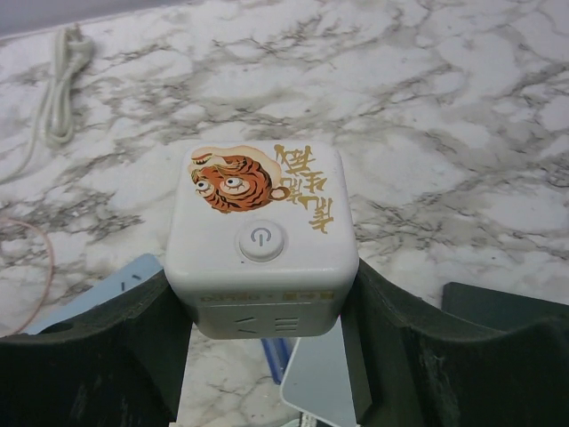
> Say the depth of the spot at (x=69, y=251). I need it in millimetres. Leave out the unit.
406
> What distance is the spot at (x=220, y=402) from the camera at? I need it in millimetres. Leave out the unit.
335
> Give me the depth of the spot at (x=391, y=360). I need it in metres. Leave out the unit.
0.082
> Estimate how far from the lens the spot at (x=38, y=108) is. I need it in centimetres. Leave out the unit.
45.1
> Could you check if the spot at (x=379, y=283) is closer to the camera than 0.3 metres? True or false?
True
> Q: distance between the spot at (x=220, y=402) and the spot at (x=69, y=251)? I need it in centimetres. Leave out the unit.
24.7
